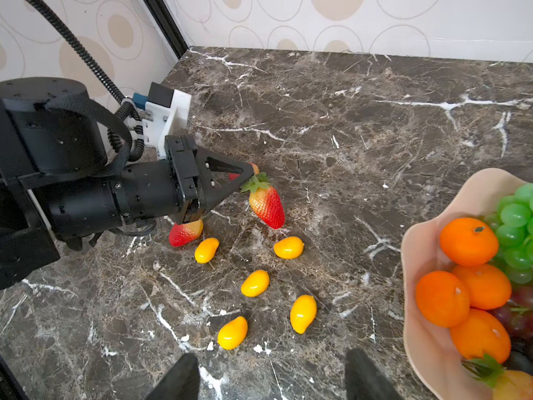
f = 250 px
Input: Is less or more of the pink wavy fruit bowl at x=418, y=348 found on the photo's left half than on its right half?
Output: less
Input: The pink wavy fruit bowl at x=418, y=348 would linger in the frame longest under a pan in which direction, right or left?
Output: right
